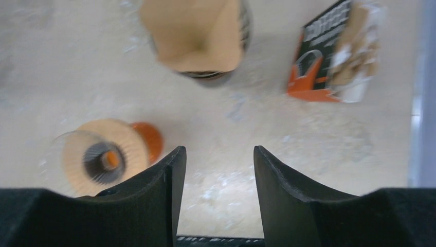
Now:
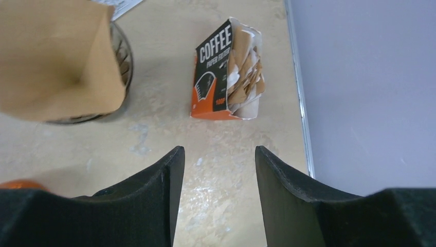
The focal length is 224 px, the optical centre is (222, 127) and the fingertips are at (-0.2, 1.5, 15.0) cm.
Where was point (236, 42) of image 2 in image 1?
[352, 19]
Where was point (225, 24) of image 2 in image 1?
[342, 0]
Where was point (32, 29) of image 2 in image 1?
[181, 0]
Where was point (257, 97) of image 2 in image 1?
[365, 80]
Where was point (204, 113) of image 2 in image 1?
[302, 91]
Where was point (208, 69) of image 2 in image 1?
[314, 47]
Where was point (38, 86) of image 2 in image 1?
[176, 46]
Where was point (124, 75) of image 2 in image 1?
[241, 42]
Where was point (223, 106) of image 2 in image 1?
[324, 85]
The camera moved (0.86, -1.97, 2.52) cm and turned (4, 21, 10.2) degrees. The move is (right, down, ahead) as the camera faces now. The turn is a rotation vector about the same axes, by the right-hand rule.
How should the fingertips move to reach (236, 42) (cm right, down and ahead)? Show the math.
Same point in image 1: (352, 19)
Lens distortion: small
With the camera's turn undone = (352, 19) rotated by (-4, -21, -10.2) degrees = (240, 37)
Shift in y = 37 − 42 = -5 px, too small to triangulate
Estimated depth ≈ 31.5 cm
Right of the camera = (x − centre x) × depth ÷ focal length = (236 − 222) × 31.5 ÷ 224 = 2.0 cm
Down from the camera = (y − centre y) × depth ÷ focal length = (42 − 127) × 31.5 ÷ 224 = -12.0 cm
Offset = (right, down, depth) − fingertips = (2.0, -12.0, 31.5) − (-0.2, 1.5, 15.0) = (2.2, -13.5, 16.5) cm
Would closing now pinch that exact spot? no
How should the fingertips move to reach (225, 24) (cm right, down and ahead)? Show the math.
Same point in image 1: (342, 0)
Lens distortion: small
With the camera's turn undone = (342, 0) rotated by (-4, -21, -10.2) degrees = (229, 21)
Shift in x = 229 − 225 = 4 px, too small to triangulate
Estimated depth ≈ 32.4 cm
Right of the camera = (x − centre x) × depth ÷ focal length = (225 − 222) × 32.4 ÷ 224 = 0.4 cm
Down from the camera = (y − centre y) × depth ÷ focal length = (24 − 127) × 32.4 ÷ 224 = -14.9 cm
Offset = (right, down, depth) − fingertips = (0.4, -14.9, 32.4) − (-0.2, 1.5, 15.0) = (0.6, -16.4, 17.4) cm
Would closing now pinch that exact spot? no
